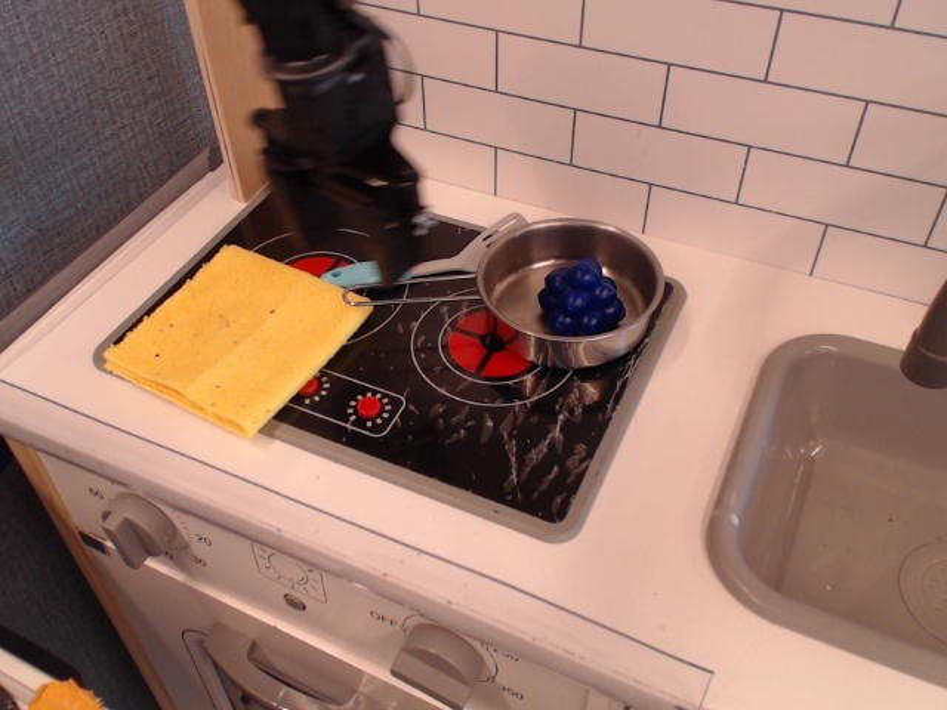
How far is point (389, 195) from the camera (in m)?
0.394
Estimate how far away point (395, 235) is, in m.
0.406
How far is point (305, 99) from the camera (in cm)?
37.8
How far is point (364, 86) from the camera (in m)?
0.391
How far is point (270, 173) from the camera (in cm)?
43.1
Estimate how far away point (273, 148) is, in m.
0.432
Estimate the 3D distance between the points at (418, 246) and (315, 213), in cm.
6.5
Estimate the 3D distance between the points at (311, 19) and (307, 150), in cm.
6.4
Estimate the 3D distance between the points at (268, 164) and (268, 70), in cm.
6.8
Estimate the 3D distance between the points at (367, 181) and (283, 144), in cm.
5.0
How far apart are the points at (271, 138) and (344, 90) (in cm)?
6.7
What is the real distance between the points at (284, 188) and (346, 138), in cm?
5.7
